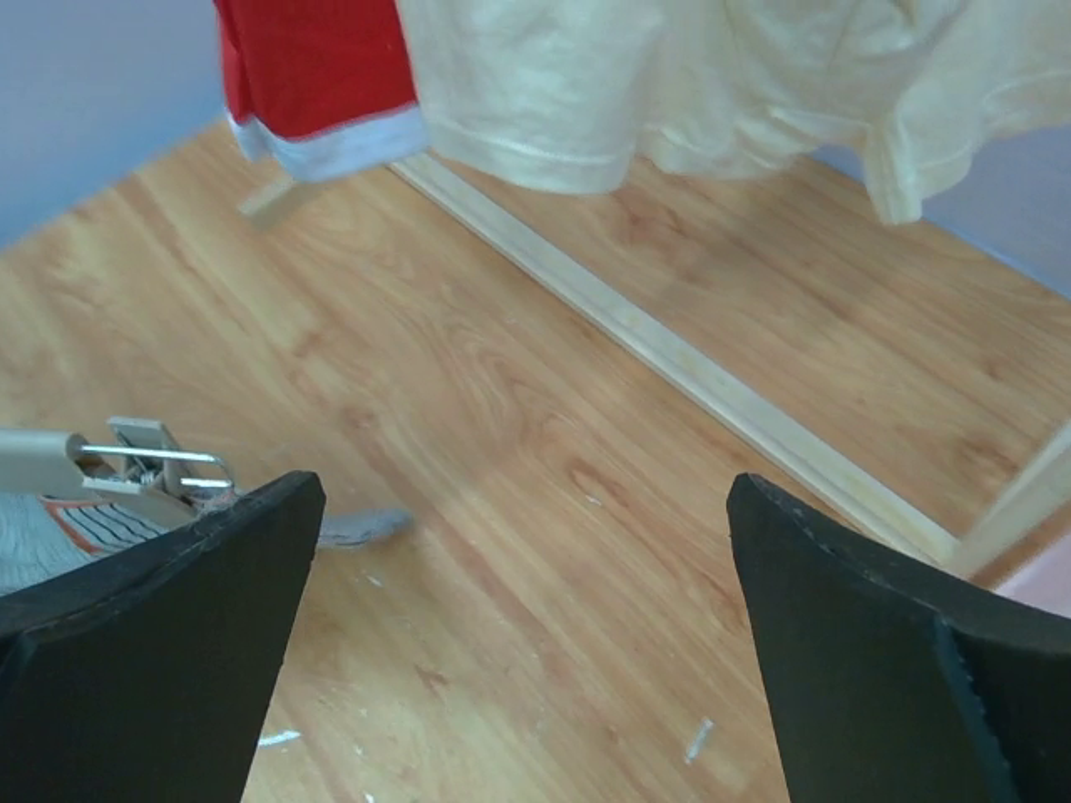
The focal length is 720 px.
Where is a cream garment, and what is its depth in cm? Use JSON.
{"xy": [571, 84], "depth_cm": 25.7}
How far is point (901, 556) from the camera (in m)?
0.10
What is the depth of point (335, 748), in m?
0.42
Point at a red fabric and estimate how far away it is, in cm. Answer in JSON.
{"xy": [315, 51], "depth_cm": 27.0}
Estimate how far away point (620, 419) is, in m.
0.51
